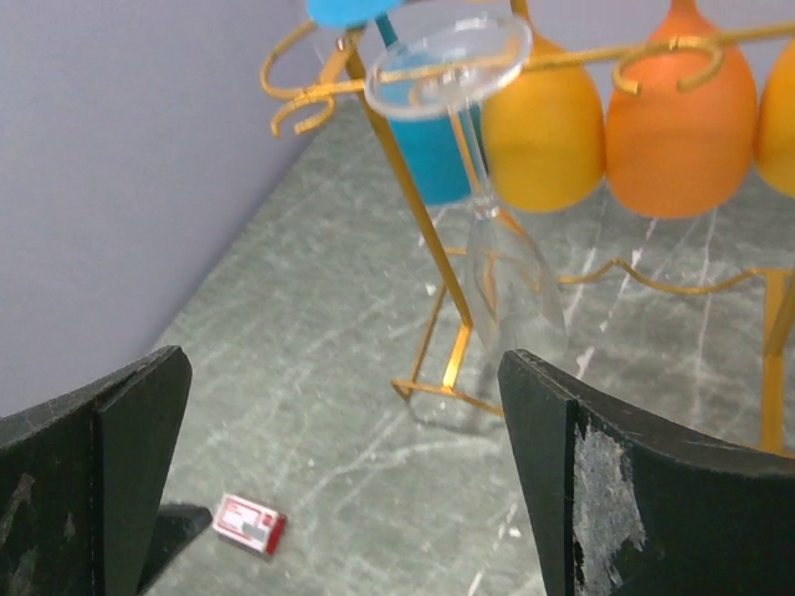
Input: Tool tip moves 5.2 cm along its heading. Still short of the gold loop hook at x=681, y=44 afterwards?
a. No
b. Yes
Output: b. Yes
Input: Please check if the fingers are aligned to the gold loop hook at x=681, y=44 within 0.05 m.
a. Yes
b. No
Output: b. No
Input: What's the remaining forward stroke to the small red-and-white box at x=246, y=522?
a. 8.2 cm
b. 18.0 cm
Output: a. 8.2 cm
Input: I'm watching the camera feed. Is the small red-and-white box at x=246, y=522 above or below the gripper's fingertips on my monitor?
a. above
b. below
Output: b. below
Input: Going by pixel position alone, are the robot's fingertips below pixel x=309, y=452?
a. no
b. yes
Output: a. no
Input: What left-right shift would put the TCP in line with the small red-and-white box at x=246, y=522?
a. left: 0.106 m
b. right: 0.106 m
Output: a. left: 0.106 m
